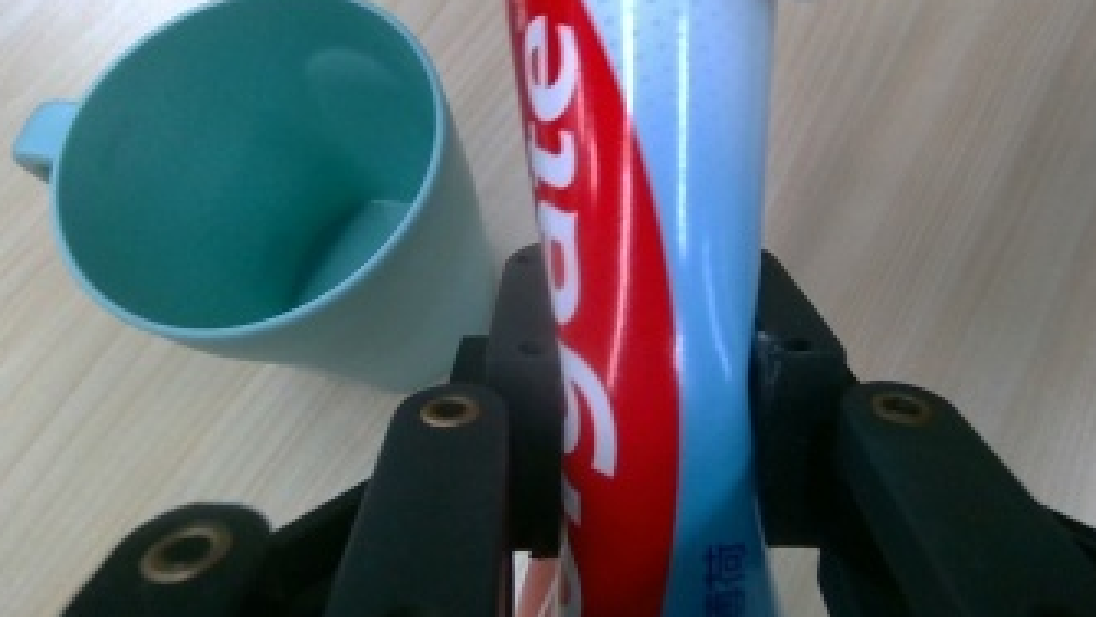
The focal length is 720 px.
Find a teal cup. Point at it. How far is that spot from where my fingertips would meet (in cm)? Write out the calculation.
Where the fingertips would meet: at (628, 300), depth ≈ 11.4 cm
Teal cup: at (251, 162), depth ≈ 20.7 cm
Forward = object depth - fingertip depth = 20.7 - 11.4 = 9.3 cm
Right of the fingertips ≈ -10.2 cm
Down from the fingertips ≈ -3.4 cm
Distance = √(forward² + right² + down²) = √(9.3² + (-10.2)² + (-3.4)²) = 14.2 cm
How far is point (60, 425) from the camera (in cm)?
24.0
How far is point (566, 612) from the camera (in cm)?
7.9
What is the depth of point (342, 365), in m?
0.179
